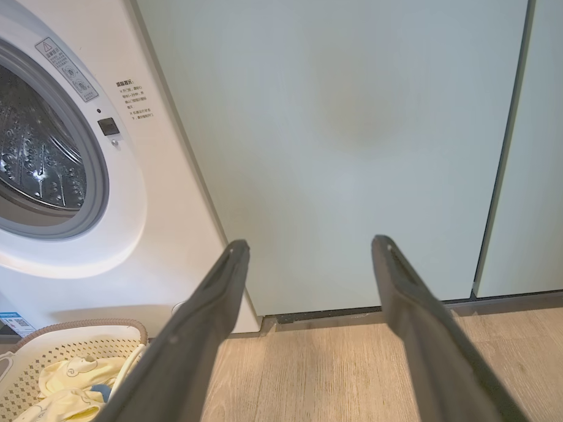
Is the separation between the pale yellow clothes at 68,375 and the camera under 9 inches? no
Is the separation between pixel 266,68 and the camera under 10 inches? no
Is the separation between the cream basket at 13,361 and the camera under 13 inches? no
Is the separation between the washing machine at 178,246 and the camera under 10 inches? no
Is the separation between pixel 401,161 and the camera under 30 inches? yes
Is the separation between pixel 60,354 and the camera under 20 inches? no
